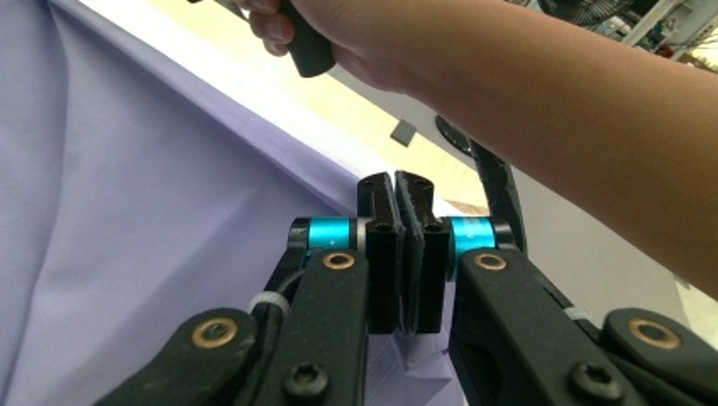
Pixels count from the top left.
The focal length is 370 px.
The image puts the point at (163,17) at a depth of 30.6 cm.
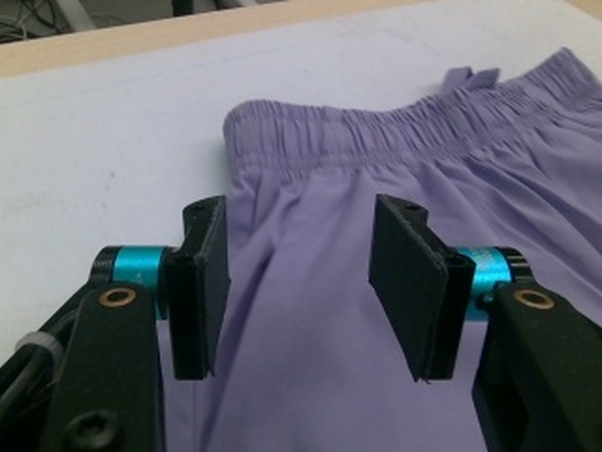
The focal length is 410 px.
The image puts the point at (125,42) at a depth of 24.4 cm.
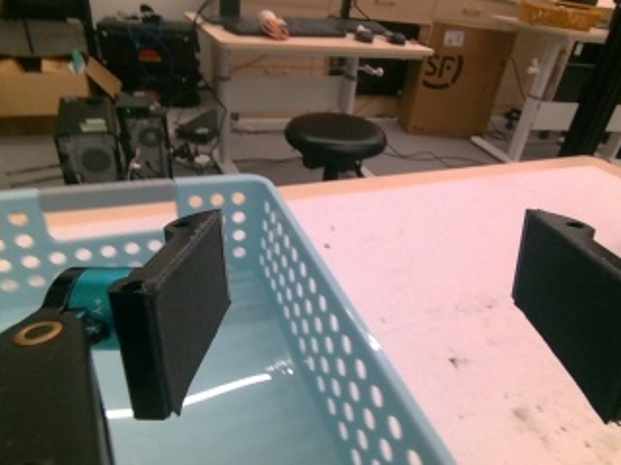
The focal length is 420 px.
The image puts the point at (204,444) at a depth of 22.7 cm.
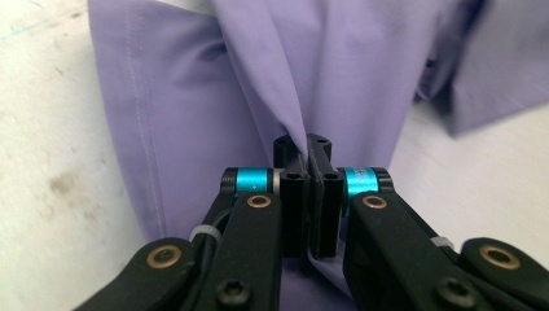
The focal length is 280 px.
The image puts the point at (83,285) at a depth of 9.4 cm.
